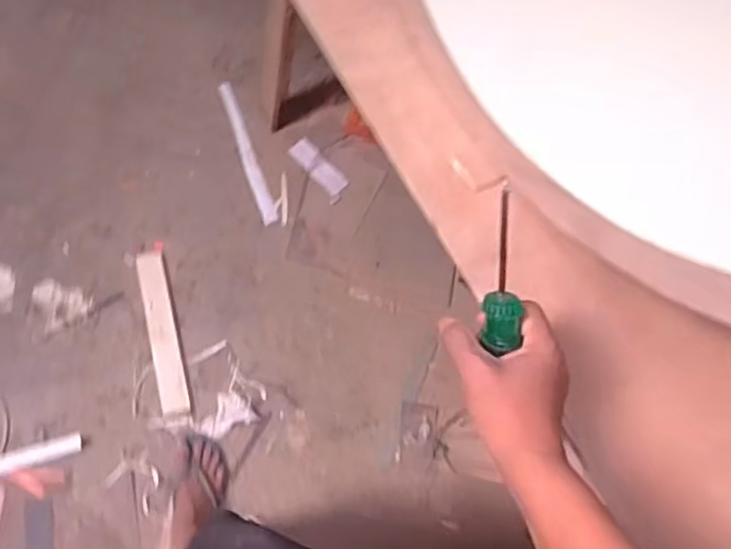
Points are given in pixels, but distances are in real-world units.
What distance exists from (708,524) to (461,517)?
82.0 cm

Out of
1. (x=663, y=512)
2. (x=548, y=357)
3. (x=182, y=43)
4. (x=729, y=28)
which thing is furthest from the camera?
(x=182, y=43)

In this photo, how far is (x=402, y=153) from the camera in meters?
0.74

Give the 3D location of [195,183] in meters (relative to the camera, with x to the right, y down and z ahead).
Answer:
(-0.447, -0.237, 1.580)

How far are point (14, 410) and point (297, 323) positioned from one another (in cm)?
66.8

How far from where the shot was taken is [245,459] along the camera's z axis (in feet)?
4.56

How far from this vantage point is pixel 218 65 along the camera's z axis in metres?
1.71

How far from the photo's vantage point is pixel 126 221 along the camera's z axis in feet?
4.93

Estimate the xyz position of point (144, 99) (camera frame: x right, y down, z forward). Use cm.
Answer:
(-61.7, -48.7, 163.2)

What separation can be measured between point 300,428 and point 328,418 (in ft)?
0.22

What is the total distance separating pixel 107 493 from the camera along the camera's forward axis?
1.31 m

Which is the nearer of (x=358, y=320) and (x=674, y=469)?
(x=674, y=469)

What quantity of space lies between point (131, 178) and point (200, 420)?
628mm

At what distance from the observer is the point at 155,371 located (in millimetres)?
1401

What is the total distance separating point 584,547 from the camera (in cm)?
47.5

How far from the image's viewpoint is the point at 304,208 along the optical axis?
5.300 feet

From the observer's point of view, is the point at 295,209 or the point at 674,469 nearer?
the point at 674,469

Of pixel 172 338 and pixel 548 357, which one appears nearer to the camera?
pixel 548 357

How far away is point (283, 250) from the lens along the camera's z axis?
5.136 feet

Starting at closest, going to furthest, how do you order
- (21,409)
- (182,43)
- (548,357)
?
(548,357), (21,409), (182,43)

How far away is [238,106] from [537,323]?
132.1 cm

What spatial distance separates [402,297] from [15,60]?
1246 millimetres

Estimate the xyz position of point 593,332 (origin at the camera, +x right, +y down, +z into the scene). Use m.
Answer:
(0.221, 0.053, 0.716)
